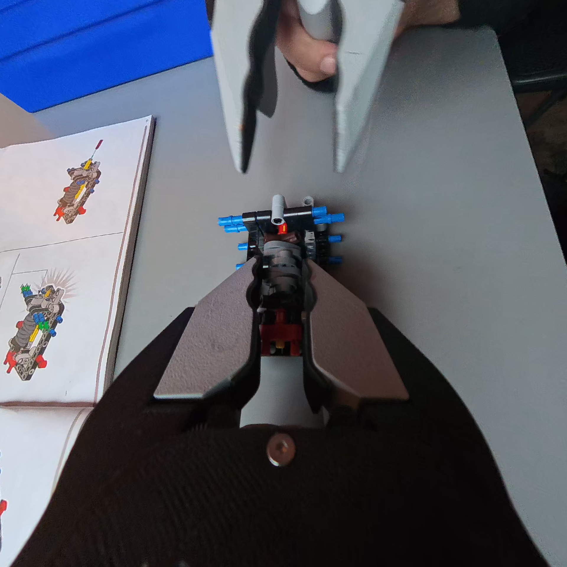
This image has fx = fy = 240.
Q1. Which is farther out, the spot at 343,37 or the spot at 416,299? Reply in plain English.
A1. Comparing the spot at 343,37 with the spot at 416,299, the object at greater depth is the spot at 416,299.

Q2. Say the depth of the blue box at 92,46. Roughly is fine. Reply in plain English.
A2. The distance from the camera to the blue box at 92,46 comes out to 24 cm.

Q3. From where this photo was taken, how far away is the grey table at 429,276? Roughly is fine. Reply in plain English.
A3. From where the picture was taken, the grey table at 429,276 is about 15 cm away.

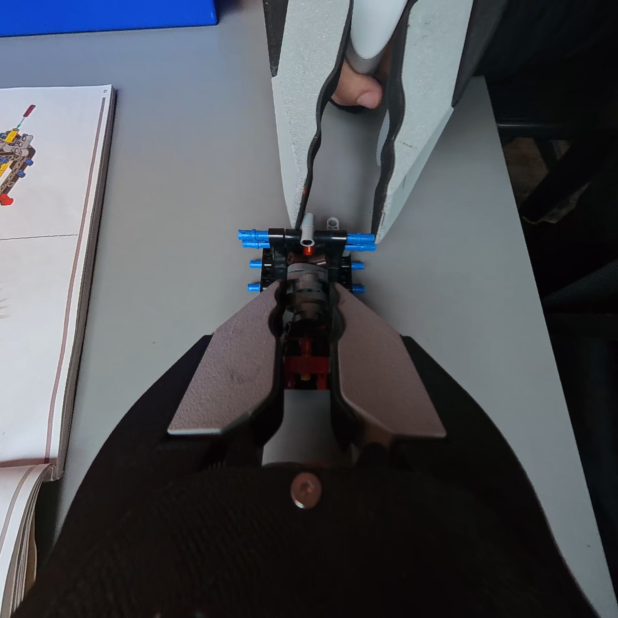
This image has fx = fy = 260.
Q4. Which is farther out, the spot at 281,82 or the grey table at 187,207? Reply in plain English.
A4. Comparing the spot at 281,82 with the grey table at 187,207, the object at greater depth is the grey table at 187,207.

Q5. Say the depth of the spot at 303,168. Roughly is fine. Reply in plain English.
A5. The distance from the camera to the spot at 303,168 comes out to 12 cm.

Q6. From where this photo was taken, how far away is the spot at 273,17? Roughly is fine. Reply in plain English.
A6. From where the picture was taken, the spot at 273,17 is about 11 cm away.

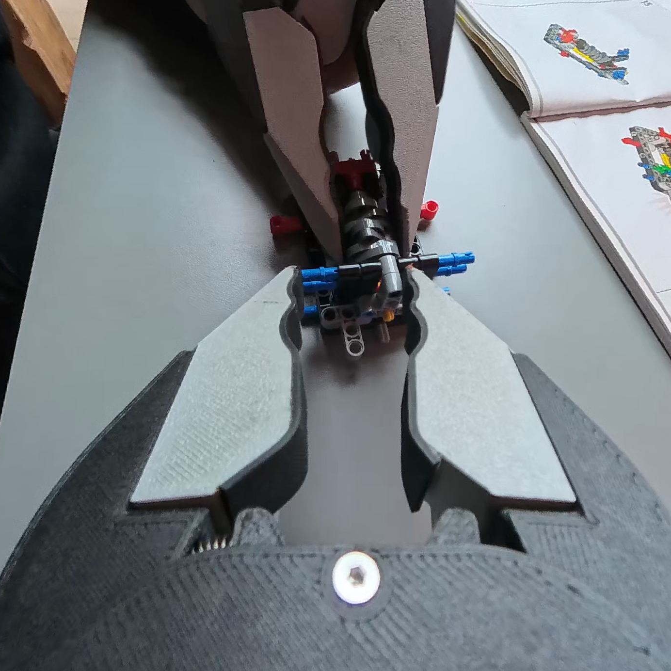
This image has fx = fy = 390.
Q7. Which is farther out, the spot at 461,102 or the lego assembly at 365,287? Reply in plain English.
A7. Comparing the spot at 461,102 with the lego assembly at 365,287, the object at greater depth is the spot at 461,102.

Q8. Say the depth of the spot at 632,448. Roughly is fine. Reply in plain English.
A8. The distance from the camera to the spot at 632,448 comes out to 17 cm.

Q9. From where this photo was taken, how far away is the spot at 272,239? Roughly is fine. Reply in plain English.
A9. From where the picture was taken, the spot at 272,239 is about 20 cm away.

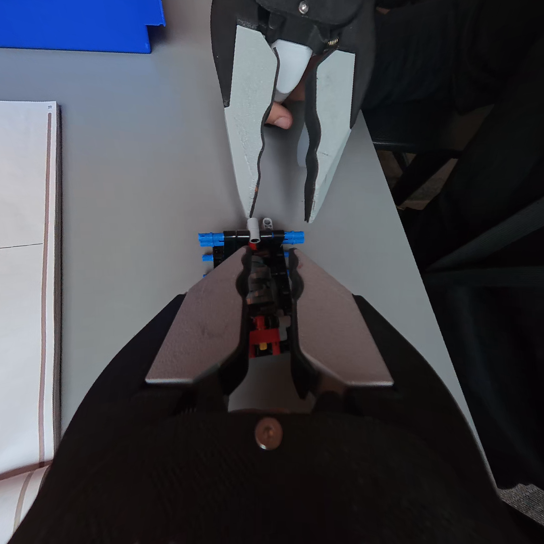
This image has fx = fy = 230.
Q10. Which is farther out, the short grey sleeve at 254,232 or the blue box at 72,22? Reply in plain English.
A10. Comparing the short grey sleeve at 254,232 with the blue box at 72,22, the object at greater depth is the blue box.

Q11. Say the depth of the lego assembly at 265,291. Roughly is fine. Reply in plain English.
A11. The distance from the camera to the lego assembly at 265,291 comes out to 15 cm.

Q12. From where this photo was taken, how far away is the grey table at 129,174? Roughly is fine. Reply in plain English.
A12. From where the picture was taken, the grey table at 129,174 is about 19 cm away.

